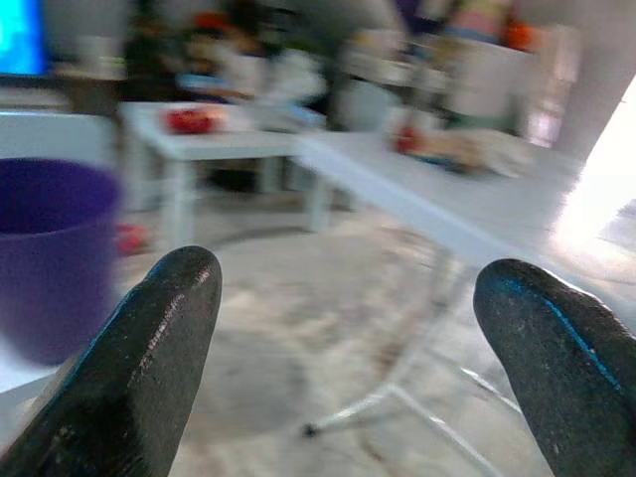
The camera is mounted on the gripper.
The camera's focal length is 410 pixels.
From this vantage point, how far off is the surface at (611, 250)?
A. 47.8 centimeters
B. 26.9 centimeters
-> A. 47.8 centimeters
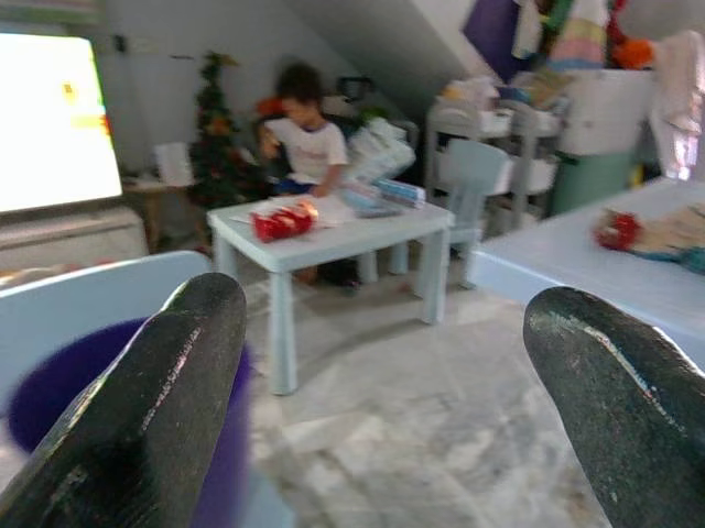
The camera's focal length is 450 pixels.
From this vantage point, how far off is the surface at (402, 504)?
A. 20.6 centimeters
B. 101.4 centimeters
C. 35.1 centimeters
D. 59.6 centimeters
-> B. 101.4 centimeters
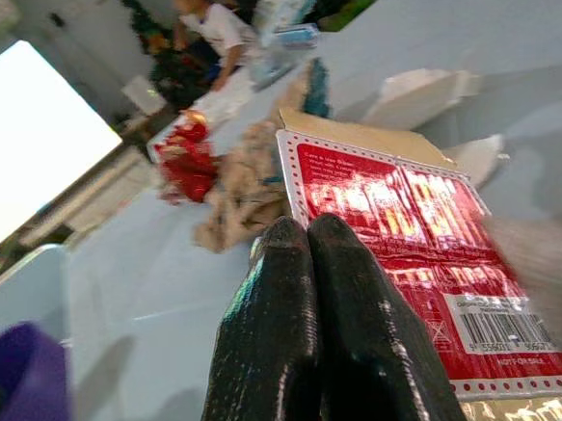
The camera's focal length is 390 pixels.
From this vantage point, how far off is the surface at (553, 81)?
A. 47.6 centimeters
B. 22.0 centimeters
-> B. 22.0 centimeters
